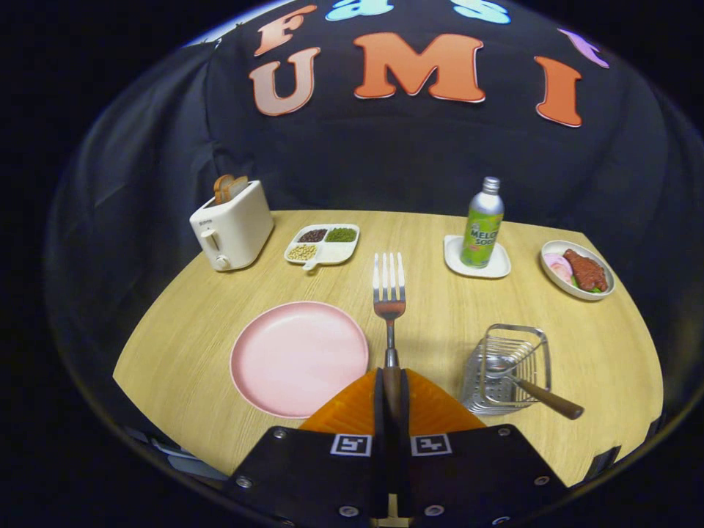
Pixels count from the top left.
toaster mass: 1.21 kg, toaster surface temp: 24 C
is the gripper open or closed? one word Closed
Depth estimate for the soda bottle at (482, 224), please. (Unit: cm) Tell me briefly. Roughly 35.1 centimetres.
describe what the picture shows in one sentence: A gripper holds a fork over a wooden table set with a pink plate, a toaster, a divided dish, a green drink bottle, a wire basket and a bowl of food, with big letters on a dark backdrop behind.
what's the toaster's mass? The toaster's mass is 1.21 kg.
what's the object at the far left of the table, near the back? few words A white toaster
